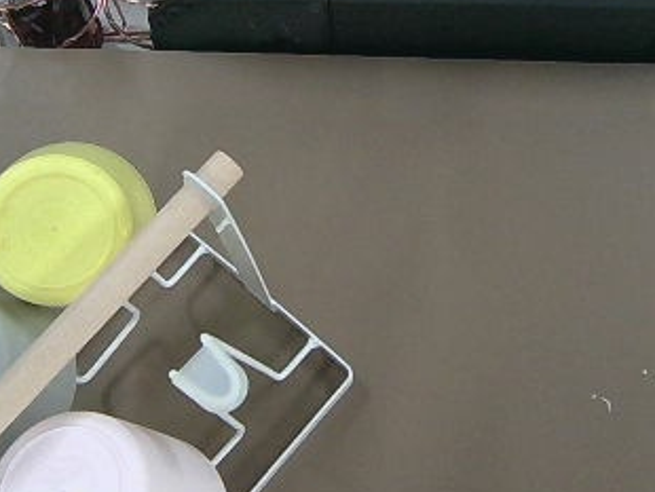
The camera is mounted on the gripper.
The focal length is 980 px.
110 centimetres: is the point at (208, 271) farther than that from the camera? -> no
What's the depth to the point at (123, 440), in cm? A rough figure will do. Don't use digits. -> thirty-five centimetres
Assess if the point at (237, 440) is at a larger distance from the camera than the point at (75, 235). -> yes
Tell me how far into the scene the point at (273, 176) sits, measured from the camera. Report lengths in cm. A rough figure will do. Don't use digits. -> fifty-four centimetres
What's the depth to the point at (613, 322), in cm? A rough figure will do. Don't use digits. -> fifty-one centimetres
